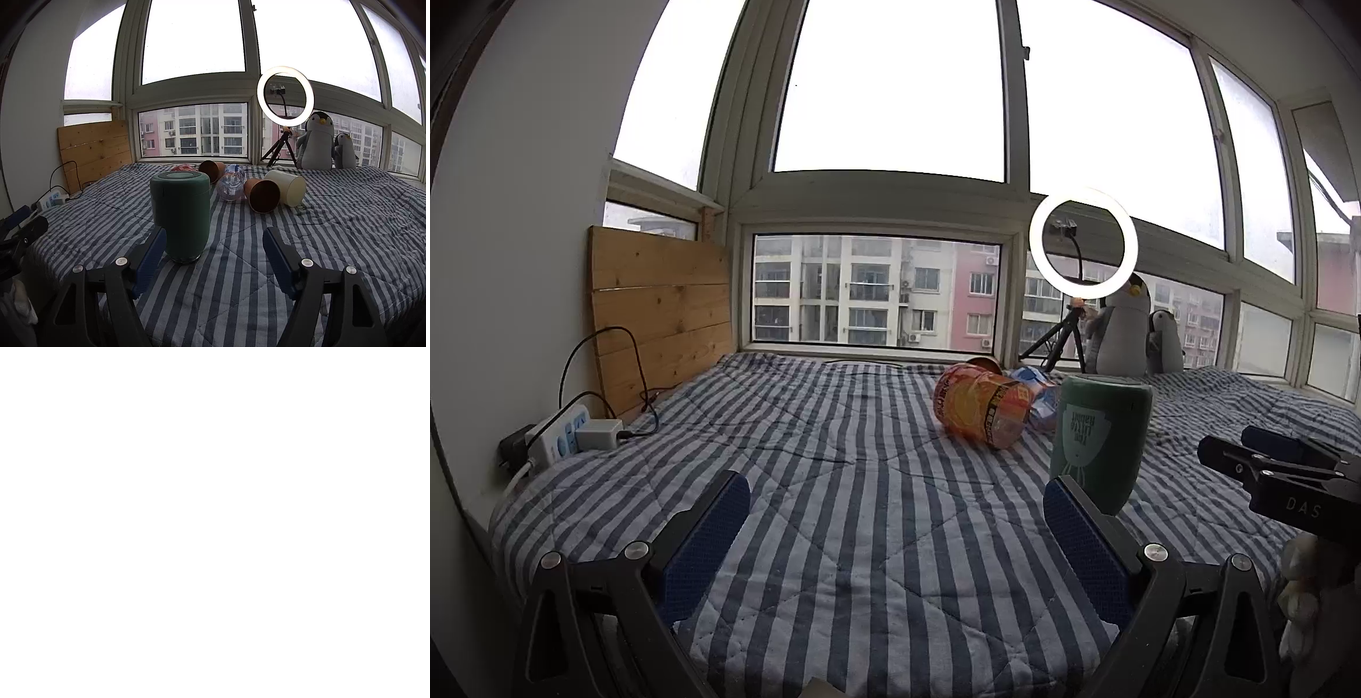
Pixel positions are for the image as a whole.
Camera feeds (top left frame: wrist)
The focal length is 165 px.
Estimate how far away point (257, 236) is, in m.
0.26
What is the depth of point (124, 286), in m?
0.06
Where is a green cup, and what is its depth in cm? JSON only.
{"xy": [181, 213], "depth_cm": 17.8}
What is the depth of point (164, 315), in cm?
13.1
